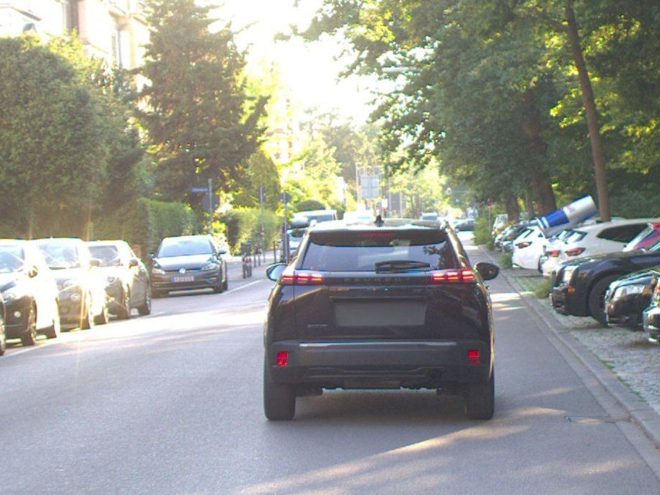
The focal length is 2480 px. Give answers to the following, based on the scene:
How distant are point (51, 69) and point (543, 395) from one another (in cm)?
4238

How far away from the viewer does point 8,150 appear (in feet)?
206

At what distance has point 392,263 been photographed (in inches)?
712

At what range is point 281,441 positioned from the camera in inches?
695

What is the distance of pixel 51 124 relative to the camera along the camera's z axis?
62.7 meters

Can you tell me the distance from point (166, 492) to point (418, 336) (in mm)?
3939

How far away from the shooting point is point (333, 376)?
1794 cm

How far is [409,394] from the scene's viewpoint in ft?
60.7

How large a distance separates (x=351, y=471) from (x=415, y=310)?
8.57 ft

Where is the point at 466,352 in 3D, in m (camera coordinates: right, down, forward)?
(0.98, 0.75, 17.88)

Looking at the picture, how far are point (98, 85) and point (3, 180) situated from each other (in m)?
3.39

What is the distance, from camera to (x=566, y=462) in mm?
15971

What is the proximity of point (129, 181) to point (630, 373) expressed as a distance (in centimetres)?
5148

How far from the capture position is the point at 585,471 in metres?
15.5

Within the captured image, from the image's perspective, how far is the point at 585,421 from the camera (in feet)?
63.2

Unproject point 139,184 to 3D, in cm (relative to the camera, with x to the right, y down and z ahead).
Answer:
(-584, -191, 7577)

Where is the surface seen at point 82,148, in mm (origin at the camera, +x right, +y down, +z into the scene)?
(-6282, -2493, 63005)

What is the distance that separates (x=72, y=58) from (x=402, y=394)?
4610 centimetres
